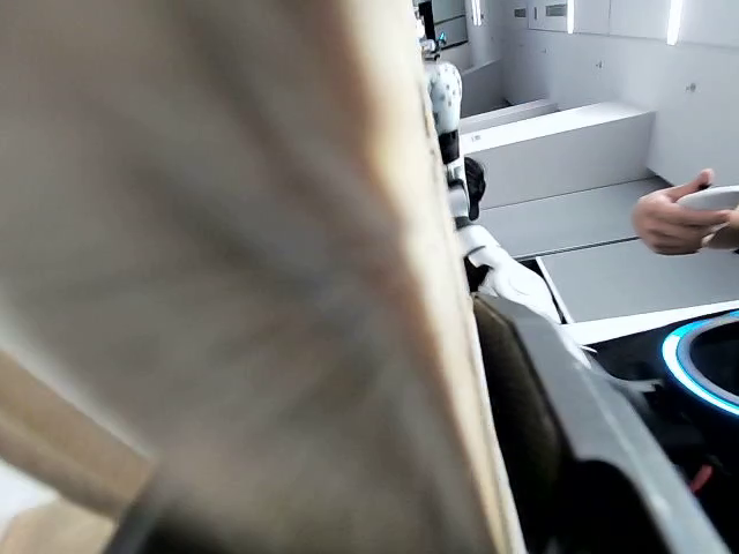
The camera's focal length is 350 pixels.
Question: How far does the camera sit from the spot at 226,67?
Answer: The spot at 226,67 sits about 2.6 in away.

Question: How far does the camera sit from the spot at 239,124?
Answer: The spot at 239,124 sits about 2.6 in away.

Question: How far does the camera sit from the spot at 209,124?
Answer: The spot at 209,124 sits about 2.5 in away.

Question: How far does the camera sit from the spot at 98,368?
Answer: The spot at 98,368 sits about 2.4 in away.

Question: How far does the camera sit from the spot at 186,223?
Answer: The spot at 186,223 sits about 2.3 in away.

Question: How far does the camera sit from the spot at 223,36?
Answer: The spot at 223,36 sits about 2.6 in away.

